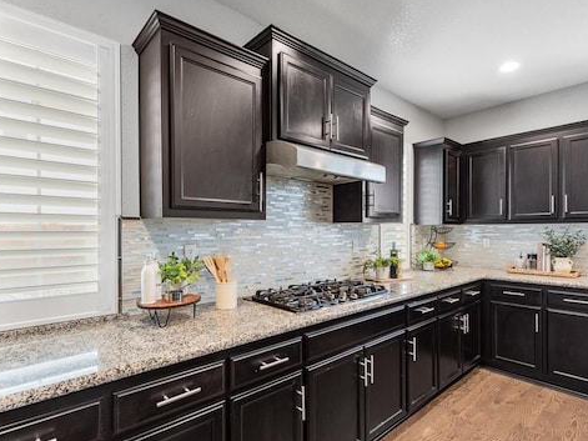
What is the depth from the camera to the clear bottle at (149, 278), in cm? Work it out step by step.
Edge pixels: (150, 252), (150, 304)
Physical span across the line of sight ≈ 25.9 cm
Span in pixels = 304 - 252 = 52 px
Focal length ≈ 340 px
Depth = focal length × physical span / span in pixels = 340 × 25.9 / 52 = 169.3 cm
